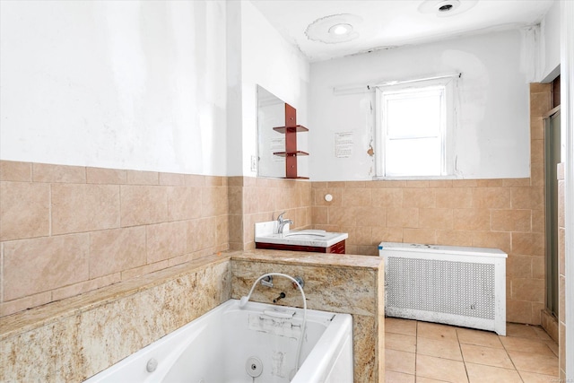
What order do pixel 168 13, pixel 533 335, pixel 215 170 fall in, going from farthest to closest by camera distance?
pixel 533 335, pixel 215 170, pixel 168 13

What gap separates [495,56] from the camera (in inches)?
123

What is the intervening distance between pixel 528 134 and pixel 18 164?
372 centimetres

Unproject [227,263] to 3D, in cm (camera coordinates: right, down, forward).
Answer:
(-40, 48, 219)

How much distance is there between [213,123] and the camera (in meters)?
2.39

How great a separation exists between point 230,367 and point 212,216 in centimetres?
96

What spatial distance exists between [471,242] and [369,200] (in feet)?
3.47

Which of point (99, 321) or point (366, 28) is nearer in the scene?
point (99, 321)

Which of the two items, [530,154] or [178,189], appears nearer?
[178,189]

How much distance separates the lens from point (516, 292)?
309 centimetres

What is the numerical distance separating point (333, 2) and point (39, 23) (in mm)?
2029

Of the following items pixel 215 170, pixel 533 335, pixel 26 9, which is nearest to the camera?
pixel 26 9

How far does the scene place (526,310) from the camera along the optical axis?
306cm

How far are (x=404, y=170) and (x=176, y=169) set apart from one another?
2431 mm

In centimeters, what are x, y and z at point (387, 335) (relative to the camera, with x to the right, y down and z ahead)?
(88, 126, 288)

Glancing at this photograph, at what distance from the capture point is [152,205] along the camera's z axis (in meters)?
1.84

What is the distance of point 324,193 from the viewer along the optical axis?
379 centimetres

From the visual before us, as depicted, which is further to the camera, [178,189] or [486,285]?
[486,285]

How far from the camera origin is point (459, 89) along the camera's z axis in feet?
10.6

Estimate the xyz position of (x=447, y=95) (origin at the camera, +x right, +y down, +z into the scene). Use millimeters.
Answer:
(1599, -953, 3281)

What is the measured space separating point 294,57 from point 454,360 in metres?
3.07

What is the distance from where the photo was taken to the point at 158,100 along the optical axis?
6.20 ft

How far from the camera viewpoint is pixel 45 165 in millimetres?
1323
